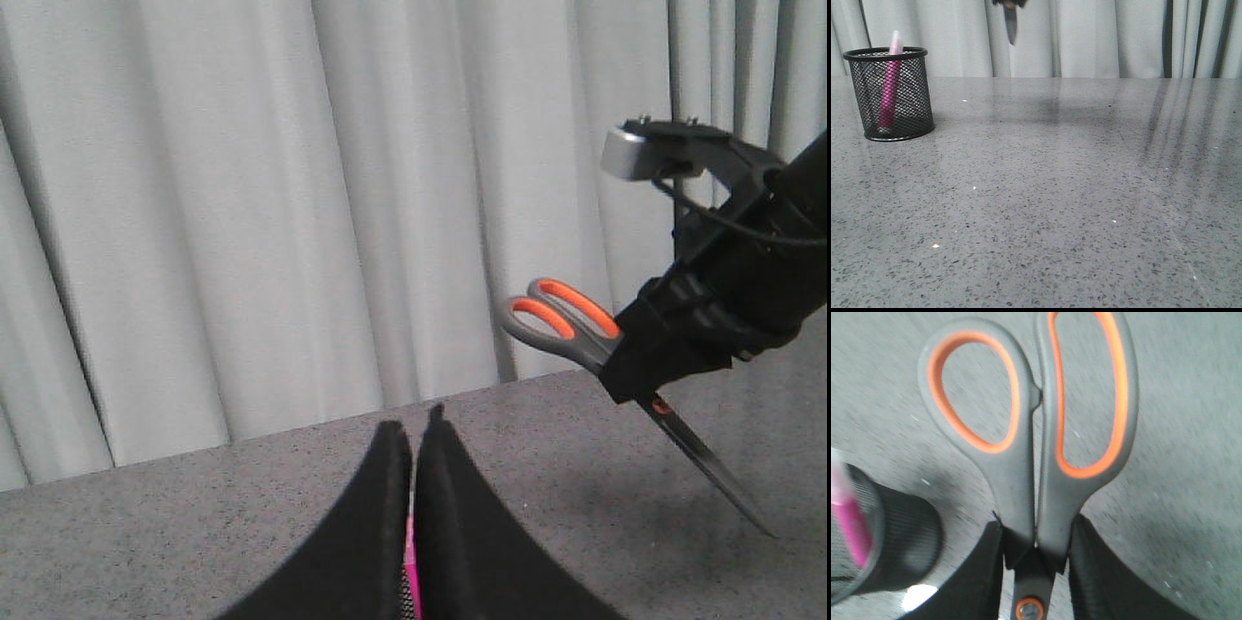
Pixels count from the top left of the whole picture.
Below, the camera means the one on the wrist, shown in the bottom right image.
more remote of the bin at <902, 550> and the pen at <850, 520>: the bin
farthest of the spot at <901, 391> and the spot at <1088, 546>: the spot at <901, 391>
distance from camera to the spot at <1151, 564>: 25 centimetres
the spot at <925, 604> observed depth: 7 centimetres
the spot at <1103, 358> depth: 32 centimetres
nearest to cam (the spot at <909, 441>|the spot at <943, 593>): the spot at <943, 593>
